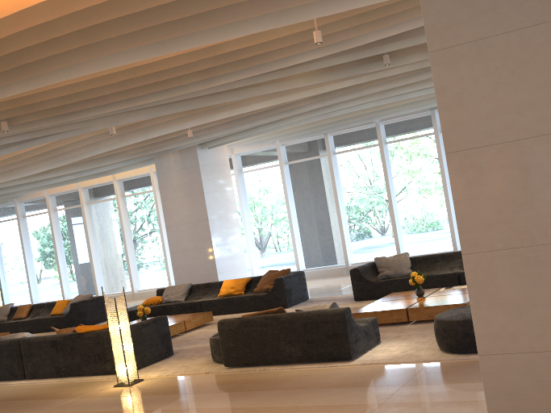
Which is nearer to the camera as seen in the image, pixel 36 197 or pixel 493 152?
pixel 493 152

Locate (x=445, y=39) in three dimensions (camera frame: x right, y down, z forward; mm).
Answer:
(1026, -1009, 4268)

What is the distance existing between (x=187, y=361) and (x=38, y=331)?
792 cm

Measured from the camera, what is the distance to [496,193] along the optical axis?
13.7 feet

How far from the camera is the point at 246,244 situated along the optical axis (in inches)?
744

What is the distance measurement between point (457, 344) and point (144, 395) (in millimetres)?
3383

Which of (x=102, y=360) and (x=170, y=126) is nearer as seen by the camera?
(x=102, y=360)

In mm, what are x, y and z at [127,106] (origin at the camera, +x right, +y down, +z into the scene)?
(-2043, -1387, 10060)

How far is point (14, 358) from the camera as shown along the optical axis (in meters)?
10.1

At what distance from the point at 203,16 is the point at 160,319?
14.6ft

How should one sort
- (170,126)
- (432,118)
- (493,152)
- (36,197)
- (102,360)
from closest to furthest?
(493,152) < (102,360) < (170,126) < (432,118) < (36,197)

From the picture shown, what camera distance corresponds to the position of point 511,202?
414 cm

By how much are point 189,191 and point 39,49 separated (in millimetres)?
9236

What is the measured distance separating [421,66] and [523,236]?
683 centimetres

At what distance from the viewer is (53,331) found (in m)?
15.8

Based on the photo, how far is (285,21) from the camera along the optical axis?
7.04 m

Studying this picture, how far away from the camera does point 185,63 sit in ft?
29.7

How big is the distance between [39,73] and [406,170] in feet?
34.8

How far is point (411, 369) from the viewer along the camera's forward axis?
22.5ft

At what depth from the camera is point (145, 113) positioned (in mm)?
10859

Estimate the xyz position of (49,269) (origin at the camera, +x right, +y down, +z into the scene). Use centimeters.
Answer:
(-703, 196, 2281)

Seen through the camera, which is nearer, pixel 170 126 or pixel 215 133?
pixel 170 126

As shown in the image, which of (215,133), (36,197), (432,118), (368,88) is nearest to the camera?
(368,88)
